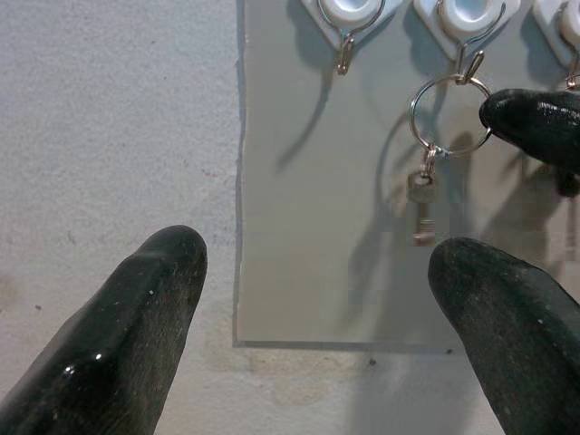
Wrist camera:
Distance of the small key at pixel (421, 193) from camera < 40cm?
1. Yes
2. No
1
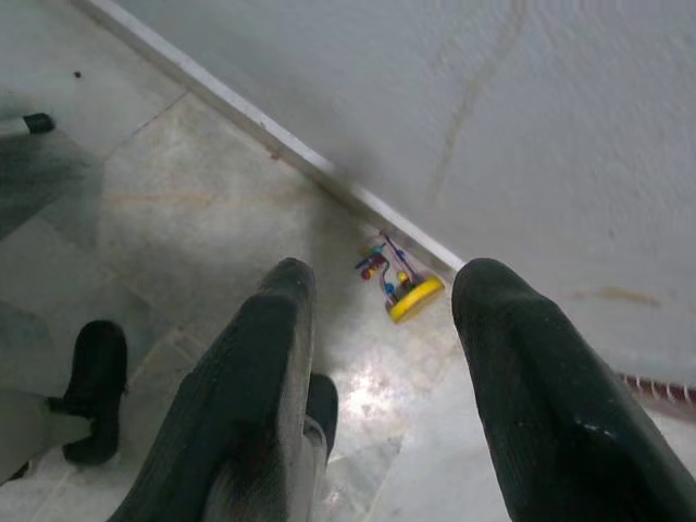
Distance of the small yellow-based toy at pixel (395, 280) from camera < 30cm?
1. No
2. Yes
1
